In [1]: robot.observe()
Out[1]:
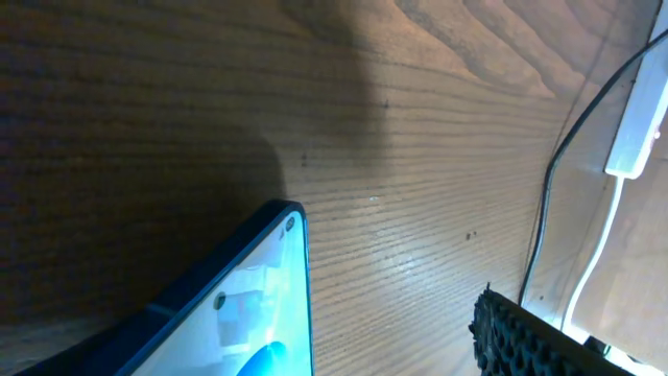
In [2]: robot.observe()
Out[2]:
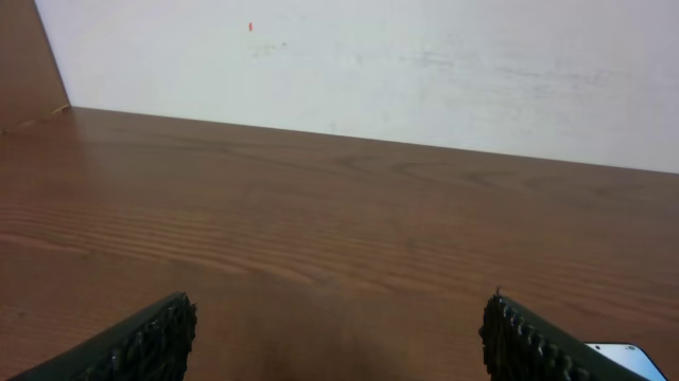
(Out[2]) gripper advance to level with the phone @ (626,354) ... 12.0 cm.
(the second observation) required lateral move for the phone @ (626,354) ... Right.
